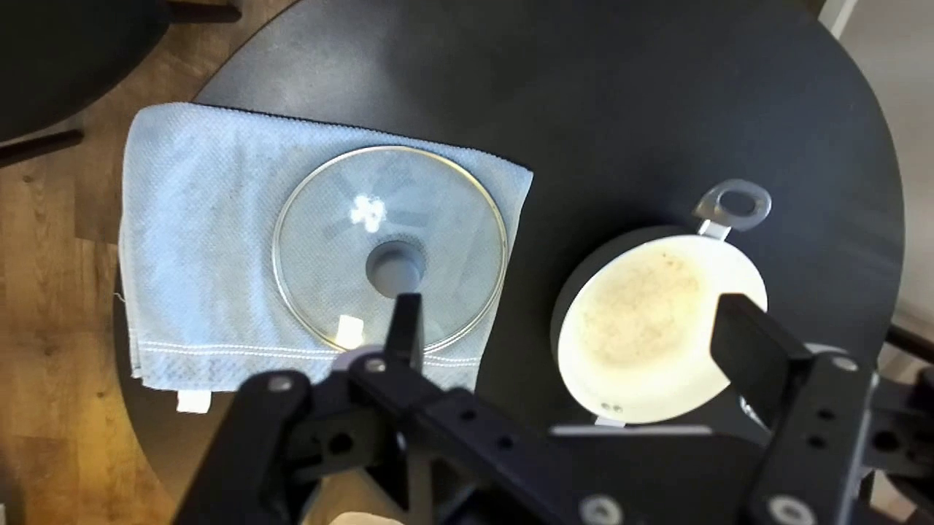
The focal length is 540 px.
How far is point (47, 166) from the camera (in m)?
1.272
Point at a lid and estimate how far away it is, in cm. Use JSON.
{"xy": [390, 228], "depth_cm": 60.4}
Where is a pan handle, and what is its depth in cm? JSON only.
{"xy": [721, 219], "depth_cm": 59.5}
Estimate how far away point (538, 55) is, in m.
0.555
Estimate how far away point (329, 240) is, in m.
0.600
